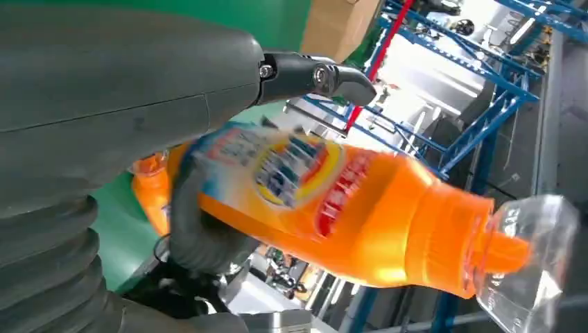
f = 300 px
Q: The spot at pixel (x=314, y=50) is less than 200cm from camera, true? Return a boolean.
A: True
